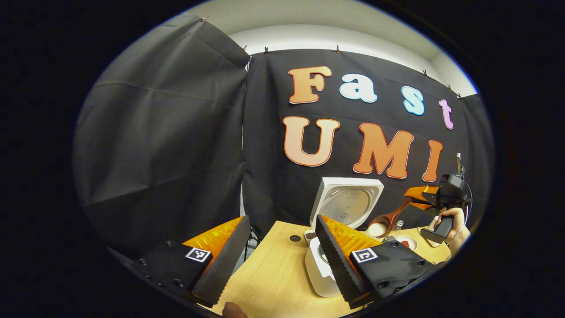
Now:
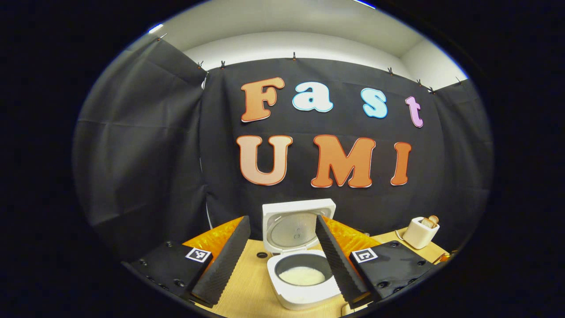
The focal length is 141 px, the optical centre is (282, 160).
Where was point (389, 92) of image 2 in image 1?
[425, 92]
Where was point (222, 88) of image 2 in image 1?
[268, 71]
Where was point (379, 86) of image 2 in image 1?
[416, 85]
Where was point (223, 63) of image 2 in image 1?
[267, 49]
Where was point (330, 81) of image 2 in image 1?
[373, 76]
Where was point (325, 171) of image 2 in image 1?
[367, 158]
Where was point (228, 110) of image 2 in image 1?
[275, 92]
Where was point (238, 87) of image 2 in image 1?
[284, 71]
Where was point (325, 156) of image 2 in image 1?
[369, 143]
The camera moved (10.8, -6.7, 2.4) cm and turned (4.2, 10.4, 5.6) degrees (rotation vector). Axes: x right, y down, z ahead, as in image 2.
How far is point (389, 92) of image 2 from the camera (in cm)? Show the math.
Same point in image 1: (425, 92)
Lens distortion: too large to triangulate
Depth by eye ≈ 66.5 cm
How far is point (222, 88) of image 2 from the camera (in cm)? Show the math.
Same point in image 1: (268, 71)
Lens distortion: too large to triangulate
Depth by eye ≈ 83.7 cm
